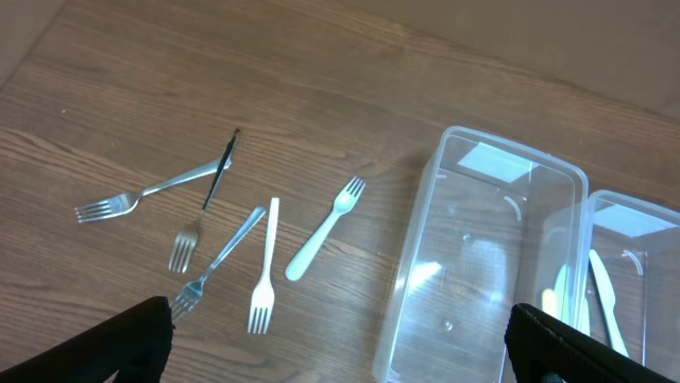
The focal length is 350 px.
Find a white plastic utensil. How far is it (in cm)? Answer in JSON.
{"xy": [347, 197], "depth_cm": 46.9}
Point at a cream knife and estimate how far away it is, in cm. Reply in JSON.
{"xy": [606, 288], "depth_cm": 47.2}
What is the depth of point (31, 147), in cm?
44.5
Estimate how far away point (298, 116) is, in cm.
50.0
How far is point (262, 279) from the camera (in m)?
0.428
